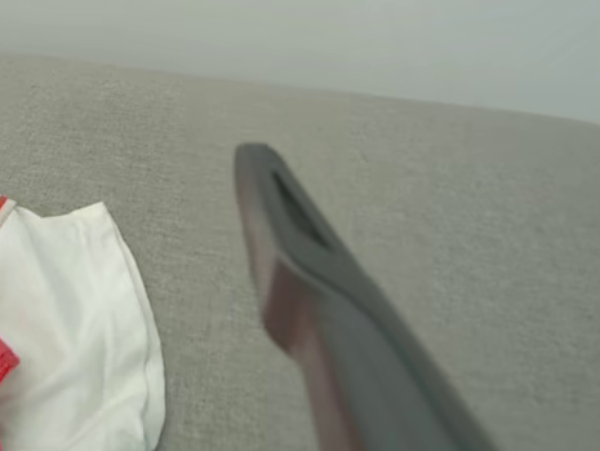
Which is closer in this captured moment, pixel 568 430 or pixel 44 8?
pixel 568 430

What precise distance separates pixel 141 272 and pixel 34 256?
50 mm

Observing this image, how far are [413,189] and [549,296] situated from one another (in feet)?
0.268

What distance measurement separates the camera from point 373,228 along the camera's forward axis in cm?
34.5

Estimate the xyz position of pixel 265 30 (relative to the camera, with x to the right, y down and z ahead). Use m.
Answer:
(-0.029, -0.186, 0.605)

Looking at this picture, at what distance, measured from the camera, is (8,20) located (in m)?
0.585

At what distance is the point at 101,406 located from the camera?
23.0 centimetres

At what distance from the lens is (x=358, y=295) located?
83mm

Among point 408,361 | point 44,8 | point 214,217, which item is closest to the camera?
point 408,361

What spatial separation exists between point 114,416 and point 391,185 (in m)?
0.210

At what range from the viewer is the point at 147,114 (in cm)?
39.1

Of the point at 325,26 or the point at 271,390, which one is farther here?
the point at 325,26

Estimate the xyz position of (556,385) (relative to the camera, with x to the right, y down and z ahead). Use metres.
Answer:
(0.096, 0.061, 0.298)

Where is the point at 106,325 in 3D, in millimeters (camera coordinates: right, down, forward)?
(-75, 41, 249)

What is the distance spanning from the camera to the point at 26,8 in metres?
0.578

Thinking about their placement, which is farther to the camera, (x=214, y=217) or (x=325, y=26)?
(x=325, y=26)

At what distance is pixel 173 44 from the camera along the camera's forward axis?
61.0 centimetres

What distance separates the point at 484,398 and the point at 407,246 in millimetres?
81

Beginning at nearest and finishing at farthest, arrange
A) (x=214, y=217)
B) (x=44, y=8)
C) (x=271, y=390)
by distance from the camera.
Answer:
(x=271, y=390) < (x=214, y=217) < (x=44, y=8)

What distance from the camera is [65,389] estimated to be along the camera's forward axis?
0.228m

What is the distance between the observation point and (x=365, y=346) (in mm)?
77

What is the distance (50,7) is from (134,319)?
0.448m

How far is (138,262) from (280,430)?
0.307ft
